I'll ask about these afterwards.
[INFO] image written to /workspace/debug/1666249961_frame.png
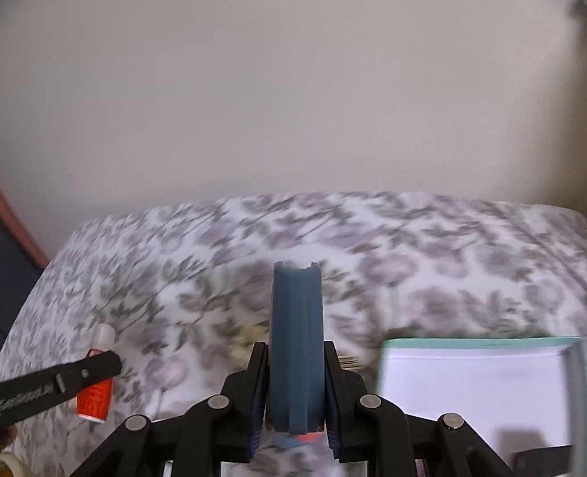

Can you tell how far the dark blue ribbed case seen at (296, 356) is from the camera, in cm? 8.3
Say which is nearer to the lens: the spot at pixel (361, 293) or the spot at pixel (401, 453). spot at pixel (401, 453)
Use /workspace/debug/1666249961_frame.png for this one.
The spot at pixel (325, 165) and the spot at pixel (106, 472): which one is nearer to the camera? spot at pixel (106, 472)
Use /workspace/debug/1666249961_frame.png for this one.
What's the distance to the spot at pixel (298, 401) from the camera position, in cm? 7.6
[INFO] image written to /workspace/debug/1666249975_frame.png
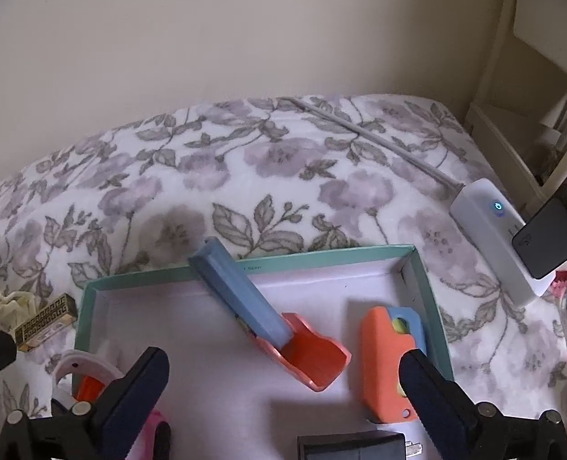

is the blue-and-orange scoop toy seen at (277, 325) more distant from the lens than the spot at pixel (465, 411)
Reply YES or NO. YES
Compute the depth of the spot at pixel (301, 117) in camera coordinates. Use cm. 30.5
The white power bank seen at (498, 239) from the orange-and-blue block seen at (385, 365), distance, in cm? 14.5
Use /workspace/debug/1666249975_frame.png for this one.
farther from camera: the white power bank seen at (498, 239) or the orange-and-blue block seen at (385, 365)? white power bank
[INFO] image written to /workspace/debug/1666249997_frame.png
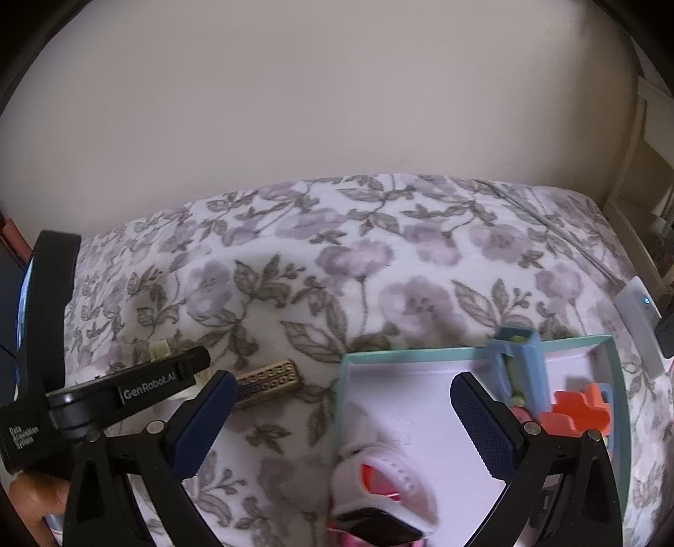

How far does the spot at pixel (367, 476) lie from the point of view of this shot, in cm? 11.3
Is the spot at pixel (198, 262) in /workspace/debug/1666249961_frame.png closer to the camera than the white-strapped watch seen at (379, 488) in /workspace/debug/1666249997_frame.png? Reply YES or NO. NO
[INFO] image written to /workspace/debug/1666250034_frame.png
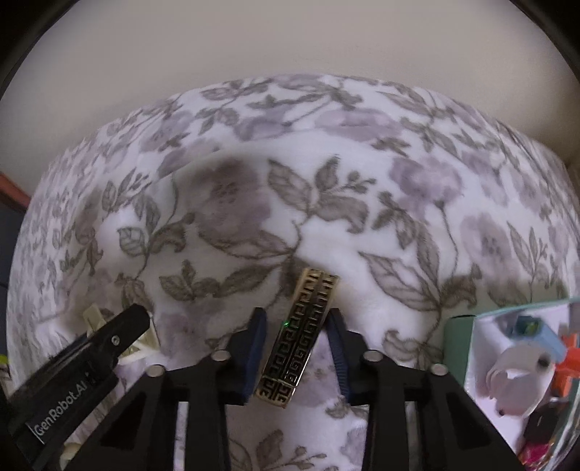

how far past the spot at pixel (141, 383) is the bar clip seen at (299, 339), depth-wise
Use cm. 5.8
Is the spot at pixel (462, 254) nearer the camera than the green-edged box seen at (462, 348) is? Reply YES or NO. NO
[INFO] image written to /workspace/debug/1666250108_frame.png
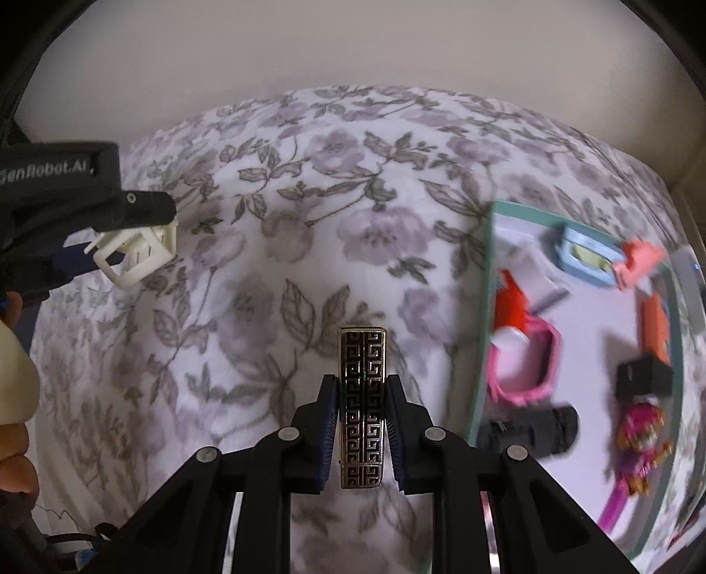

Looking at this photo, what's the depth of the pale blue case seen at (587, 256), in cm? 15.9
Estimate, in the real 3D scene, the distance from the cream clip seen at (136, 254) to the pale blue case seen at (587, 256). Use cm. 31.8
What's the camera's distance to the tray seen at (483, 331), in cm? 15.9
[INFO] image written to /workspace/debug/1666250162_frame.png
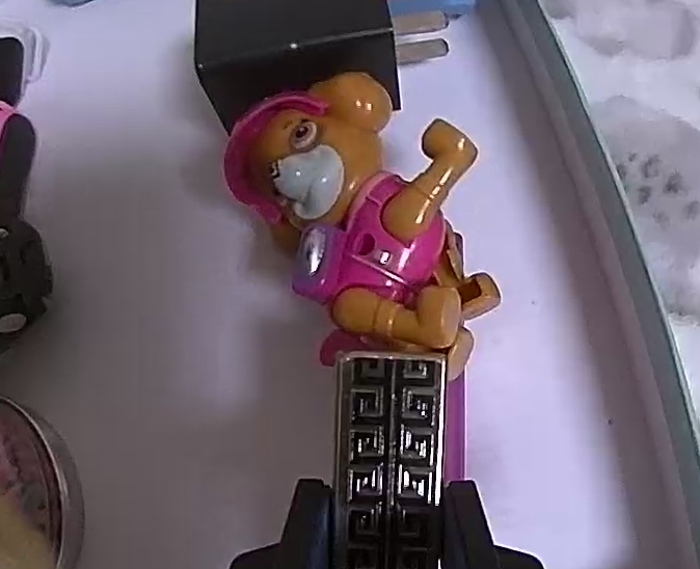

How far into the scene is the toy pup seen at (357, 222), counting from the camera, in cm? 14.2
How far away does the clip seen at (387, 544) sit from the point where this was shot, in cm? 11.2
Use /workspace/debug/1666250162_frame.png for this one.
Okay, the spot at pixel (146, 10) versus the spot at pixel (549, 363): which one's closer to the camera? spot at pixel (549, 363)
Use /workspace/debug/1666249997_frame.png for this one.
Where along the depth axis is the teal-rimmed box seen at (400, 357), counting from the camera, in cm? 16.1
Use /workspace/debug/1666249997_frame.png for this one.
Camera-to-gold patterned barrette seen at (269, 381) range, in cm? 17.4
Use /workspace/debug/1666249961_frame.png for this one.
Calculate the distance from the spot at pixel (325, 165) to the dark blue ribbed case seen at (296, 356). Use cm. 38.2
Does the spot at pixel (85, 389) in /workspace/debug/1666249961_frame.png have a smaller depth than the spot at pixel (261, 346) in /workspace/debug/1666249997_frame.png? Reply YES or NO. YES
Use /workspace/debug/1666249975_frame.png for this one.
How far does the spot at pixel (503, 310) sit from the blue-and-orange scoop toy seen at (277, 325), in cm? 18.5
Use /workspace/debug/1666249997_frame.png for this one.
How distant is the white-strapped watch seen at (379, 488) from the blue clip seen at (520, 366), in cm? 10.7
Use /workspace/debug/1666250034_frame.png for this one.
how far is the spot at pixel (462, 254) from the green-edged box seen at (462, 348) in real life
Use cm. 7.0
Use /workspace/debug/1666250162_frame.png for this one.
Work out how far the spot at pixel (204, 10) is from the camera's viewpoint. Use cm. 15.7
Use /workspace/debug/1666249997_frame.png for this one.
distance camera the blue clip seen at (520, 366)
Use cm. 11.5
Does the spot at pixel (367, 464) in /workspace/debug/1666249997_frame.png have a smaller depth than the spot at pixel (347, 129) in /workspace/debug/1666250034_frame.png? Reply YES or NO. YES
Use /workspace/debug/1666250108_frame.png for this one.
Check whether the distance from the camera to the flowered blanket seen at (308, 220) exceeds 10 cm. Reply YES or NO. YES
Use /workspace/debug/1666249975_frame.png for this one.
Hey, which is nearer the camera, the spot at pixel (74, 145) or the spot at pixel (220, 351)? spot at pixel (220, 351)
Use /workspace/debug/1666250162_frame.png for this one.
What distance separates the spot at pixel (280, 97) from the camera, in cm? 15.1
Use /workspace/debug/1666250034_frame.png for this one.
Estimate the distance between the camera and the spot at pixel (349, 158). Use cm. 15.6
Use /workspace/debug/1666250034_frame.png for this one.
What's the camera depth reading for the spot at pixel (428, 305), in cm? 12.2
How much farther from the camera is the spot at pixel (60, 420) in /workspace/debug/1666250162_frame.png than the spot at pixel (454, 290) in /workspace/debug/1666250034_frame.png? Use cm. 5.5
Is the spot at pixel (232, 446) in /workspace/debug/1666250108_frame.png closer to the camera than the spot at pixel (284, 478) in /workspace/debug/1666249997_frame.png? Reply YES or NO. NO
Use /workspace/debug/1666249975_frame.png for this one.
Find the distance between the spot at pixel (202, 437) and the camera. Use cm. 12.7
